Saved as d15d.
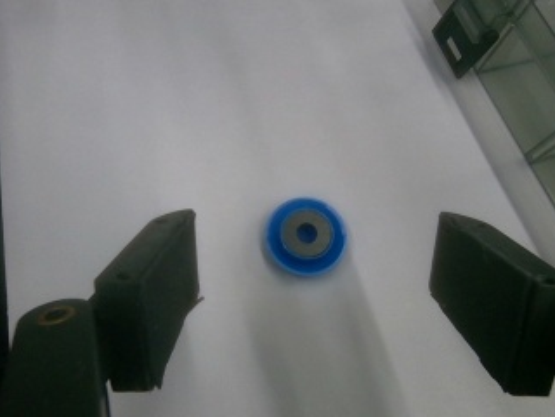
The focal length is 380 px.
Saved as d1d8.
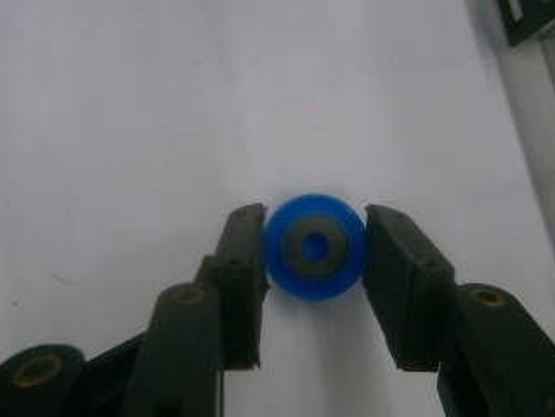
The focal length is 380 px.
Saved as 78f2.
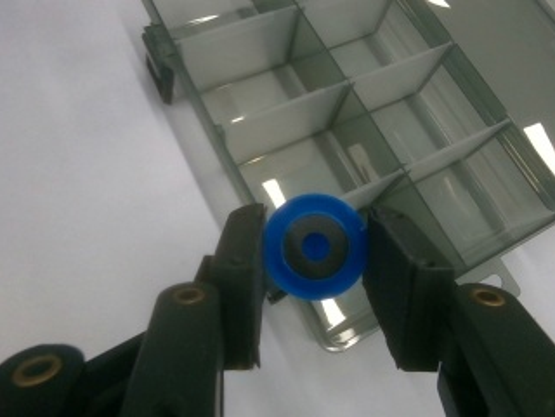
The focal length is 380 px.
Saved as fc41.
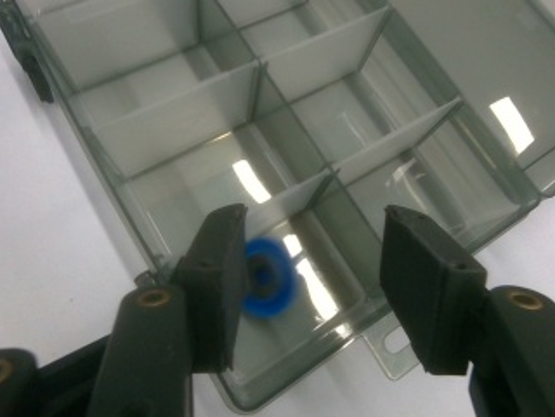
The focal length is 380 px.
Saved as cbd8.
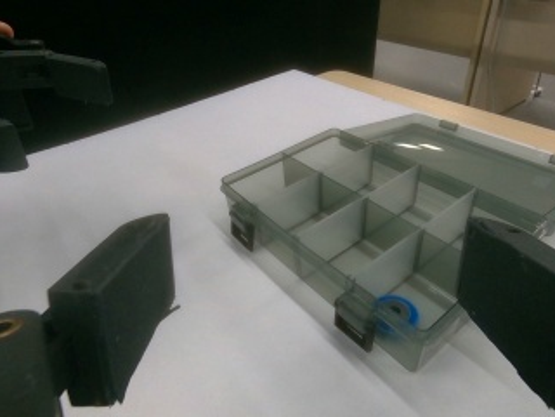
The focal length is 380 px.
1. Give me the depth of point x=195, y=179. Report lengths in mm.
388
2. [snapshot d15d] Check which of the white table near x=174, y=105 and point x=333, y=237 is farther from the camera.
white table near x=174, y=105
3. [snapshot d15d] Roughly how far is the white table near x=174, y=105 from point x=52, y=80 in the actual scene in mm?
53
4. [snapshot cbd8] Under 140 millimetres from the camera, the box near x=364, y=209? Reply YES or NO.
NO
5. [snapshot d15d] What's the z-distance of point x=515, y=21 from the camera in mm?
140
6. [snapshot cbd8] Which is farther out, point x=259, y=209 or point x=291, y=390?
point x=259, y=209
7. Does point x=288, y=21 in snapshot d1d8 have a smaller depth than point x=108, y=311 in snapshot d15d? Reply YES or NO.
NO
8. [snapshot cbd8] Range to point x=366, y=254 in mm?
280
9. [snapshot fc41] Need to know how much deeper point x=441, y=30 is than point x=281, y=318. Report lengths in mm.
59
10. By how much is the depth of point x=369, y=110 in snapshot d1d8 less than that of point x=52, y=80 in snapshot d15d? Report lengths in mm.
35
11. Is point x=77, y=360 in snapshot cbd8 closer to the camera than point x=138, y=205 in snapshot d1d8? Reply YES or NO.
YES
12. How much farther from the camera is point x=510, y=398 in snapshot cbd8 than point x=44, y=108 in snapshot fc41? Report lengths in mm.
27
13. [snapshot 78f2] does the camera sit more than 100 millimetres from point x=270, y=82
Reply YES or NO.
YES
